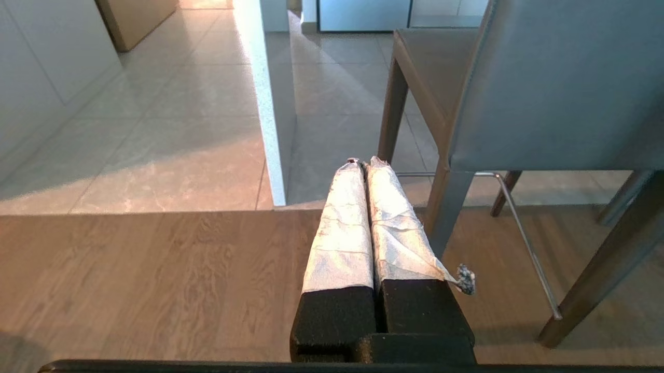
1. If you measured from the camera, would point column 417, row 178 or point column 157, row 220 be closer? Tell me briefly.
Point column 157, row 220, it seems.
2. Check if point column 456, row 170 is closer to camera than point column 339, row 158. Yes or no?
Yes
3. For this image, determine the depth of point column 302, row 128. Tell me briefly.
1.5 m, roughly.
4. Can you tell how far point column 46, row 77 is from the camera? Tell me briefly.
It's roughly 1.4 m from the lens.
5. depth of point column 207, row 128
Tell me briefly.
The camera is 1.5 m from point column 207, row 128.
